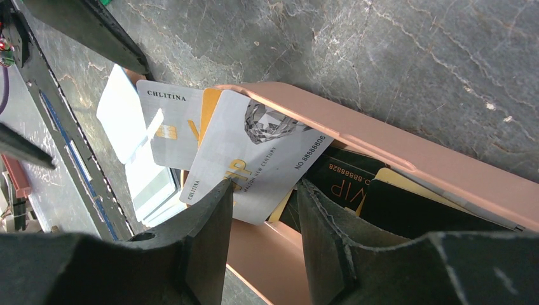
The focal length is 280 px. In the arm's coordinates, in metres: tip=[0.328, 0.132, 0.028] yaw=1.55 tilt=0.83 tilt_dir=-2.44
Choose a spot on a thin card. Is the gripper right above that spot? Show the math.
Thin card: pixel (173, 98)
Going straight down, the gripper lands at: (265, 184)
Gap right in the image ≈ -0.029 m
Gap up in the image ≈ 0.047 m
Image right, in the arm's axes = (cos(yaw), sin(yaw)) = (cos(1.55), sin(1.55)) = (0.021, 1.000)
Image up, in the arm's axes = (-sin(yaw), cos(yaw)) = (-1.000, 0.021)
Move = gap right * image right + gap up * image up = -0.029 * (0.021, 1.000) + 0.047 * (-1.000, 0.021) = (-0.048, -0.028) m
New position = tip + move = (0.328, 0.132) + (-0.048, -0.028) = (0.280, 0.104) m
Length of the move = sqrt((-0.048)^2 + (-0.028)^2) = 0.056 m
Lined up (within 0.02 m)? 0.056 >= 0.02, so no
